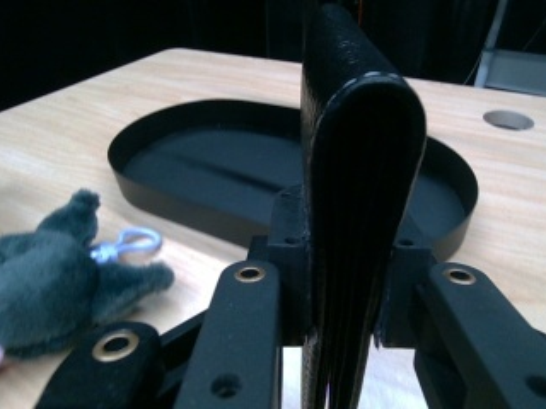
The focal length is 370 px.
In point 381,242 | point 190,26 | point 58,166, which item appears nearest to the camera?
point 381,242

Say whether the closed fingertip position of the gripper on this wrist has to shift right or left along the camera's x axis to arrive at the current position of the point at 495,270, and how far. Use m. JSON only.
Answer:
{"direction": "right", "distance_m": 0.119}

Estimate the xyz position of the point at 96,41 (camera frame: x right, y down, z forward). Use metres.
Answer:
(-0.522, -0.486, 1.143)

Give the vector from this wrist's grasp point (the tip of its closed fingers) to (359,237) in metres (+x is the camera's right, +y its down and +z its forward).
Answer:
(-0.001, 0.000, -0.040)

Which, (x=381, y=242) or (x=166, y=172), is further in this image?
(x=166, y=172)

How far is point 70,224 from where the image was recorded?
0.227 m

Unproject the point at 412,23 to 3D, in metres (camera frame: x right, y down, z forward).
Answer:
(0.574, -0.750, 1.480)

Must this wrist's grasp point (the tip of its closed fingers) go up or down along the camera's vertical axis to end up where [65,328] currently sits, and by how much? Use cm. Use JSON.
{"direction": "down", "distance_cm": 5.3}

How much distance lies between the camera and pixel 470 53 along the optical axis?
163.1 centimetres

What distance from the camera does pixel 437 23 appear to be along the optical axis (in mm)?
1521

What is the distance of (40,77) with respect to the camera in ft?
3.444

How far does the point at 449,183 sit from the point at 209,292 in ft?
0.642

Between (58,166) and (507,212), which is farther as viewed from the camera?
(58,166)

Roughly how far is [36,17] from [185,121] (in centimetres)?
89.8

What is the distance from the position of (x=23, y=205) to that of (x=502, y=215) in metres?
0.371

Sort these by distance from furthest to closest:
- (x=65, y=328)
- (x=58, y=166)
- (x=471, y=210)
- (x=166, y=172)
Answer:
(x=58, y=166) → (x=166, y=172) → (x=471, y=210) → (x=65, y=328)

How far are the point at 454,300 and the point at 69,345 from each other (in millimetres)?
193

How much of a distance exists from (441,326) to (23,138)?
0.466 m

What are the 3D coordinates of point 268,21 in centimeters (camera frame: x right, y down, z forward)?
(-1.4, -73.5, 148.6)

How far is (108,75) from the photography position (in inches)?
22.43

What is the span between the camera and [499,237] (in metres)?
0.239

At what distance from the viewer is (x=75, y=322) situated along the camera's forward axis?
18.7 centimetres

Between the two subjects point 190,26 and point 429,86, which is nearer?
point 429,86

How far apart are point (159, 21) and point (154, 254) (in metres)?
1.265

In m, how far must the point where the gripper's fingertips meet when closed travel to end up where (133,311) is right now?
0.154

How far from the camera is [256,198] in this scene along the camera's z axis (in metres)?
0.291

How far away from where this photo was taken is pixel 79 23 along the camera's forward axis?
3.577 ft
